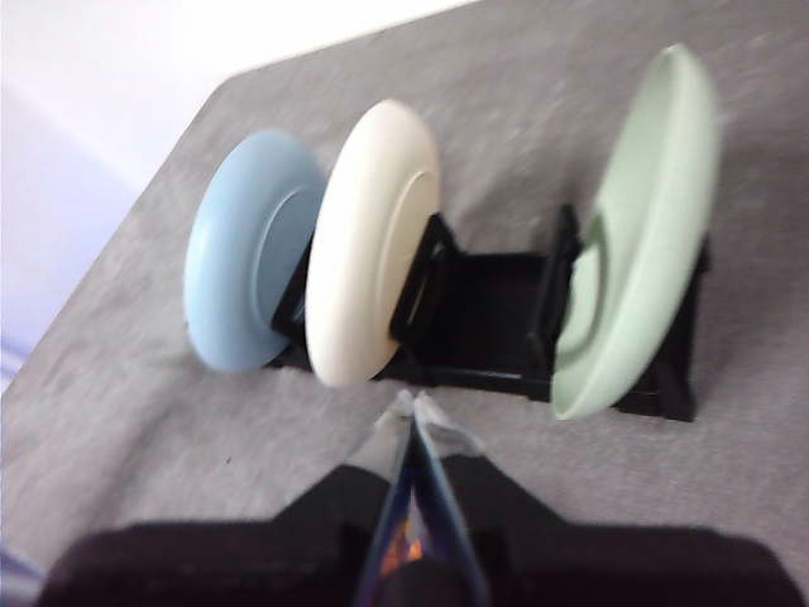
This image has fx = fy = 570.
Range to the blue plate (centimetres)? Number only.
Answer: 40.5
how long is the thing, the blue plate
Measure in centimetres. Number only.
Answer: 18.4
